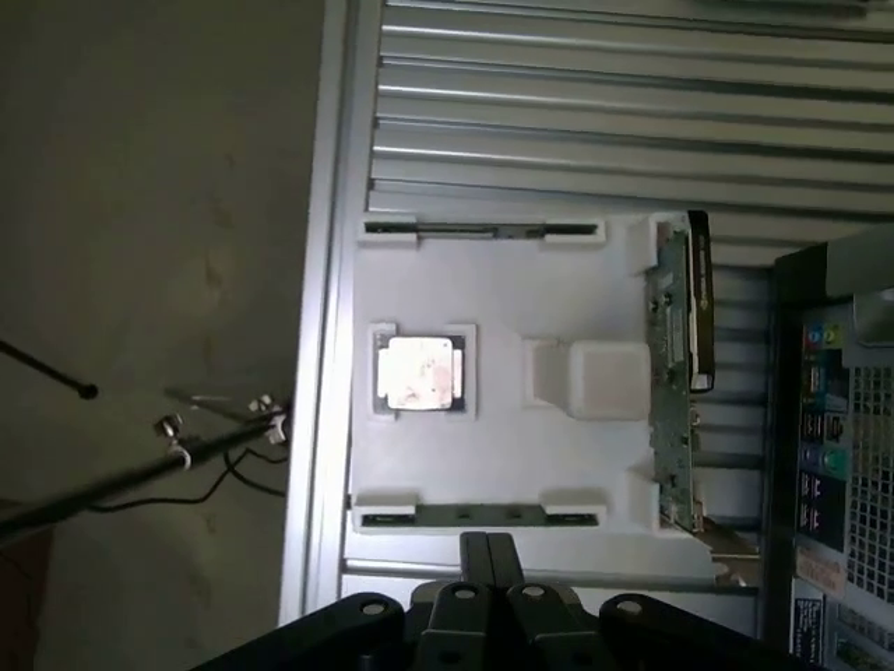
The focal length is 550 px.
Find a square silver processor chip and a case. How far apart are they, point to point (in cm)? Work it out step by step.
Square silver processor chip: at (415, 375), depth: about 32.3 cm
Case: at (840, 460), depth: about 29.1 cm
Gap across the image: about 23.3 cm
Depth gap = 32.3 - 29.1 = 3.2 cm
Total distance = sqrt(gap across the image^2 + depth gap^2) = sqrt(23.3^2 + 3.2^2) = 23.5 cm
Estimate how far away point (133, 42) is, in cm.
126.9
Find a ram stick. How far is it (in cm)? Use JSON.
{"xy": [481, 516], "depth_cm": 31.8}
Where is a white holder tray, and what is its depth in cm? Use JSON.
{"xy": [587, 460], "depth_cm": 33.5}
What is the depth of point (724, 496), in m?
0.343
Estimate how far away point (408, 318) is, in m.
0.337
